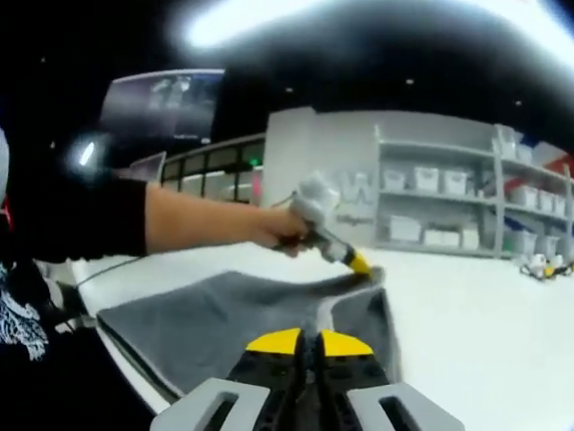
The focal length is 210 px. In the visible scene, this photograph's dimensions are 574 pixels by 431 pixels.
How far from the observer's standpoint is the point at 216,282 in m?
0.430

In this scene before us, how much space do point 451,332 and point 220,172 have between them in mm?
4539

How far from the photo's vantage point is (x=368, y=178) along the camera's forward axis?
2816 millimetres

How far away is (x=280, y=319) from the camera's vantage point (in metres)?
0.284

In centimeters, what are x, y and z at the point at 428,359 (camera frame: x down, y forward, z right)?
(16.0, 15.8, 15.8)

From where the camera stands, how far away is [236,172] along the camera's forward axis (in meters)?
4.151

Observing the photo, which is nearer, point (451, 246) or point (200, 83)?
point (200, 83)

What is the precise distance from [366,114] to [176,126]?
2.909 meters

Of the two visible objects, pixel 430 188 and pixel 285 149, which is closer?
pixel 430 188

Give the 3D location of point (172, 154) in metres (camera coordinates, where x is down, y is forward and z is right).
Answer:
(-1.632, 4.859, -3.001)

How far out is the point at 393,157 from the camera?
2623 millimetres

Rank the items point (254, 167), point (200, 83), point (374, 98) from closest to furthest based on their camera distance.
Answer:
point (200, 83) → point (374, 98) → point (254, 167)

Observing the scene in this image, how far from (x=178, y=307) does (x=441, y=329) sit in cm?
40.9

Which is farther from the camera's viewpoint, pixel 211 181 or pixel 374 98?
pixel 211 181

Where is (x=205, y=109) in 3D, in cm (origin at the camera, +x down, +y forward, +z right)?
(-42.9, 73.7, -32.9)

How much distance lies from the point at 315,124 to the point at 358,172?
39.57 inches

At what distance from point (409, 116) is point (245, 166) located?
3074mm

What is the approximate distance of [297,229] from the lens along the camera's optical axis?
1.149 feet

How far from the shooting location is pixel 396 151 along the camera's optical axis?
2.387 m

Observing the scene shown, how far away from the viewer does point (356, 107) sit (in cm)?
288.0

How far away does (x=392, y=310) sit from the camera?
1.022 feet

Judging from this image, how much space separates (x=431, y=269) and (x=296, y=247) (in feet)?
1.874

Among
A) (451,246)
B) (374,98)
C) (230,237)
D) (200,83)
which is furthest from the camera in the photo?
(374,98)
